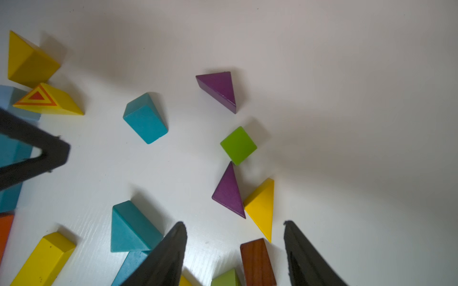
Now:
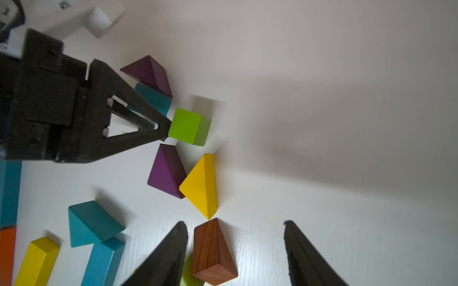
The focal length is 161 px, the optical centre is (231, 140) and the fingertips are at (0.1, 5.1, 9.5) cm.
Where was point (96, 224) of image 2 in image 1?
[140, 229]
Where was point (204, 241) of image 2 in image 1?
[254, 260]
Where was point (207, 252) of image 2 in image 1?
[260, 272]
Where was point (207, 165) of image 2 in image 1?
[271, 190]
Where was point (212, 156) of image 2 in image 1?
[273, 182]
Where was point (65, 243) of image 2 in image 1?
[82, 243]
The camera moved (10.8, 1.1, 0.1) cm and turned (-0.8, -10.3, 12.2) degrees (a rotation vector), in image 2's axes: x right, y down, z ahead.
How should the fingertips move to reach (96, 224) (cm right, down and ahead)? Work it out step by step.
Match in image 1: (140, 229)
Lens distortion: small
Corrected for the turn = (140, 229) rotated by (0.8, 10.3, -12.2) degrees = (194, 233)
Parallax in x = 194 - 96 = 98 px
Pixels from centre = 194 - 231 = -37 px
Depth = (focal length × move right - pixels from centre × move ahead) / parallax = (161 × 10.8 - (-37) × 0.1) / 98 = (1738.8 - (-3.7)) / 98 = 1742.5 / 98 = 17.8 cm
Right of the camera ≈ -15.1 cm
Down from the camera ≈ 8.7 cm
From the fingertips = (right, down, depth) - fingertips = (-15.1, 8.7, 17.8) - (0.1, 5.1, 9.5) = (-15.2, 3.6, 8.3) cm
Between the fingers? no
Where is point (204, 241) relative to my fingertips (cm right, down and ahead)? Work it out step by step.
Match in image 1: (254, 260)
Lens distortion: small
Corrected for the turn = (254, 260) rotated by (0.8, 10.3, -12.2) degrees = (310, 252)
Parallax in x = 310 - 204 = 106 px
Pixels from centre = 310 - 231 = 79 px
Depth = (focal length × move right - pixels from centre × move ahead) / parallax = (161 × 10.8 - 79 × 0.1) / 106 = (1738.8 - 7.9) / 106 = 1730.9 / 106 = 16.3 cm
Right of the camera ≈ -2.8 cm
Down from the camera ≈ 9.5 cm
From the fingertips = (right, down, depth) - fingertips = (-2.8, 9.5, 16.3) - (0.1, 5.1, 9.5) = (-2.9, 4.4, 6.8) cm
Between the fingers? no
